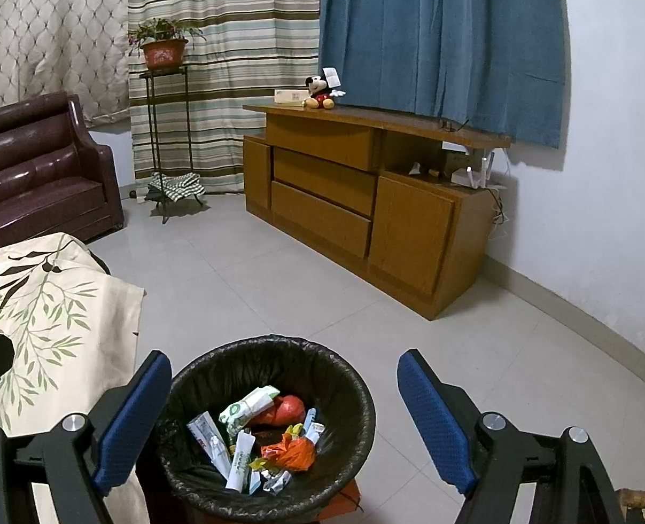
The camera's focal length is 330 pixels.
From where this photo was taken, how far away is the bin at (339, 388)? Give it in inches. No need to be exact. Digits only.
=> 15
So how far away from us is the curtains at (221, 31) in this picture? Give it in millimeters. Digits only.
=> 1723
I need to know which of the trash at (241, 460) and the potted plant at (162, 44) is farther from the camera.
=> potted plant
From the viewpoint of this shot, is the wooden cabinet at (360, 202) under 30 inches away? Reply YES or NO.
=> NO
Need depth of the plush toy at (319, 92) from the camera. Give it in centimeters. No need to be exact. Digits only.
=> 146
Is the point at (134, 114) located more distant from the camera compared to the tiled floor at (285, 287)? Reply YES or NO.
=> YES
